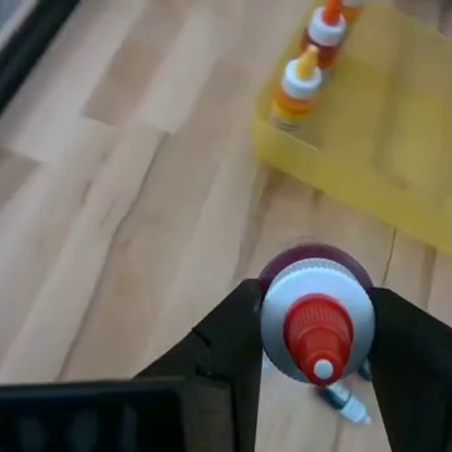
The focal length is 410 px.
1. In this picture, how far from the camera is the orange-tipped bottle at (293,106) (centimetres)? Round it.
It's about 31 cm away.
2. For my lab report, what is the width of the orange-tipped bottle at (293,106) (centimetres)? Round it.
About 3 cm.
